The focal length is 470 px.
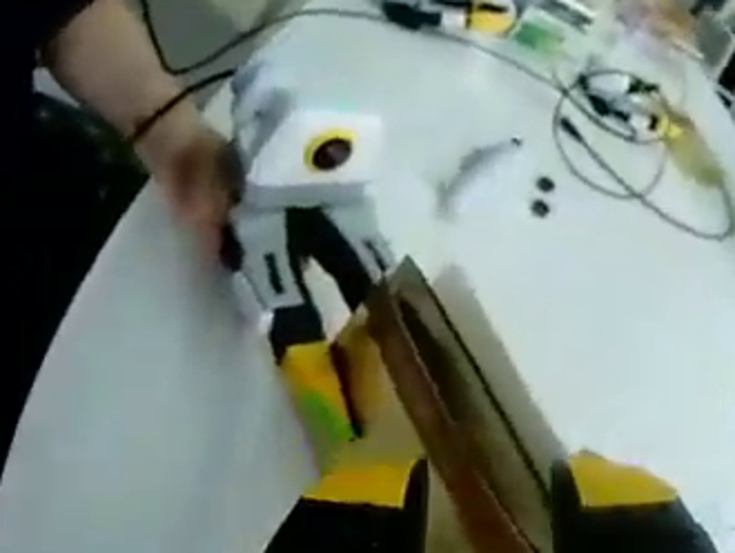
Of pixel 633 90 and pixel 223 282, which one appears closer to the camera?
pixel 223 282

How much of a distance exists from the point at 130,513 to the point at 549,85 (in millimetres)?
751

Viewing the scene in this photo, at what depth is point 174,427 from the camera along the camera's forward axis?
259mm

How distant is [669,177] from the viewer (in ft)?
2.18

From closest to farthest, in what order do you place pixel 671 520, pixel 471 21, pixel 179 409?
pixel 671 520 < pixel 179 409 < pixel 471 21

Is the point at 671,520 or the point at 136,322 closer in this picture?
the point at 671,520

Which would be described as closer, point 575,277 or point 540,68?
point 575,277

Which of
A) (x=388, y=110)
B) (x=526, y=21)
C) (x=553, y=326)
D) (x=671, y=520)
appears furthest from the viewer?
(x=526, y=21)

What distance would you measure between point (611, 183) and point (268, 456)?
21.41 inches

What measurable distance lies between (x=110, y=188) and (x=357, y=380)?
0.42m

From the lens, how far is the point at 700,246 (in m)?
0.58

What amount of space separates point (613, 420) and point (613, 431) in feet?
0.04

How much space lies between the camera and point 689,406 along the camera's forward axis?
40.2 cm

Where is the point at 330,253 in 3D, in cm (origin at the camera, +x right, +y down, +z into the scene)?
(-2.1, -1.3, 27.1)

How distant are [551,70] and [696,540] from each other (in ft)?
2.57

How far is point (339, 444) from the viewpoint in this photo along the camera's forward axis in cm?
22.2

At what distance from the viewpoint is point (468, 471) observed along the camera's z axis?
14.6 cm

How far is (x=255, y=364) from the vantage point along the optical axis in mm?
298

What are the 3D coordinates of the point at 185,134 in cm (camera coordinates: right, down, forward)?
(-13.1, -9.4, 30.4)

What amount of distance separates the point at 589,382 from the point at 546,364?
49 mm

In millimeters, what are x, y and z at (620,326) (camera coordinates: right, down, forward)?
(253, 55, 429)

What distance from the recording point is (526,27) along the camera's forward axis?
67.8 cm

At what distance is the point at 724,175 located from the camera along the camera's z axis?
2.493 feet
